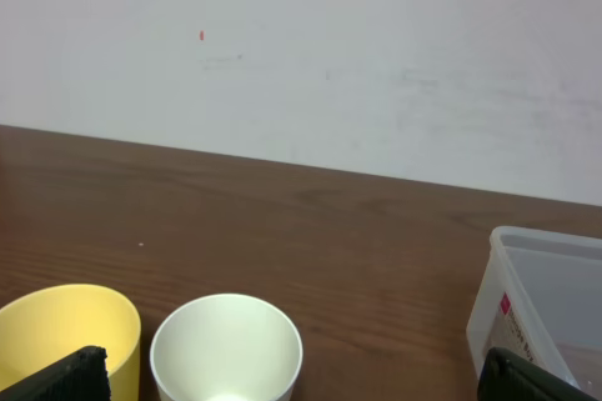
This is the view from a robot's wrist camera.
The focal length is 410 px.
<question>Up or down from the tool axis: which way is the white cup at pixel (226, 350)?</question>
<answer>down</answer>
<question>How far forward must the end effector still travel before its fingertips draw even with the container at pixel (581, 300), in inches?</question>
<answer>7.5in</answer>
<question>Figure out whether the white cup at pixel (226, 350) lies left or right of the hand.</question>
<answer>left</answer>
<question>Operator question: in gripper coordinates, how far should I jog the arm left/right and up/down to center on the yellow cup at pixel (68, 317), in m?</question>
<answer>left 0.129m, down 0.081m</answer>
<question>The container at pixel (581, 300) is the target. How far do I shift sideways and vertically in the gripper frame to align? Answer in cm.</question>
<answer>right 23.3cm, down 12.3cm</answer>
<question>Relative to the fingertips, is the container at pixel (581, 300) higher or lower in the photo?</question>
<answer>higher</answer>
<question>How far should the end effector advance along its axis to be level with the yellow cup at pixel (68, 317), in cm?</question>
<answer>11.7cm</answer>
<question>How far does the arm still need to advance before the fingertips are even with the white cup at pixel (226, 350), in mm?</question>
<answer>119mm</answer>
